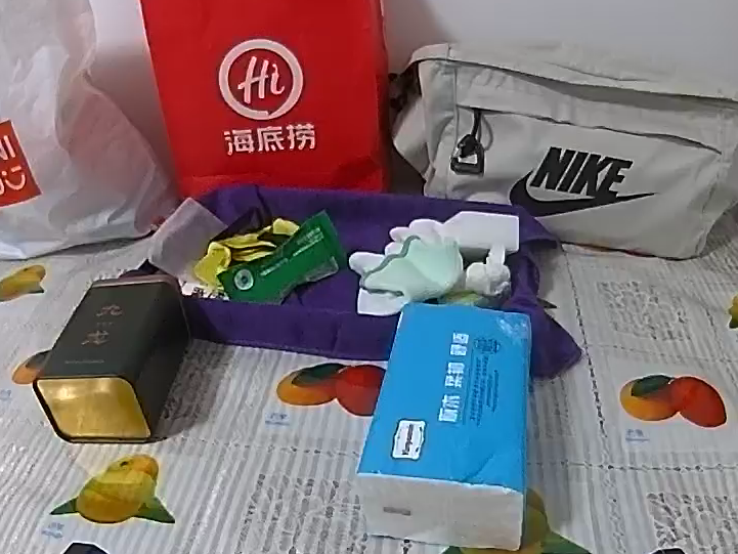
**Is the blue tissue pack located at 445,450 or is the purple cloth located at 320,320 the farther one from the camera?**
The purple cloth

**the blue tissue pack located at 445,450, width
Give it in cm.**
8.4cm

